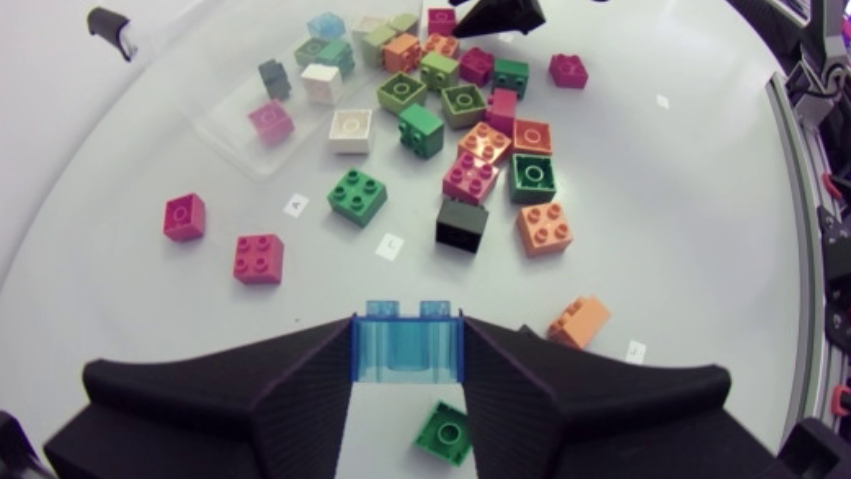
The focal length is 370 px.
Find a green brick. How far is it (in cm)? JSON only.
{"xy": [358, 196], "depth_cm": 26.2}
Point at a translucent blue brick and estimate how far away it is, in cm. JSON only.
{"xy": [325, 26], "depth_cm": 24.0}
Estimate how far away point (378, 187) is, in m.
0.268
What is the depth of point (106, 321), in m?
0.248
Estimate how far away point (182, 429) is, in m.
0.041
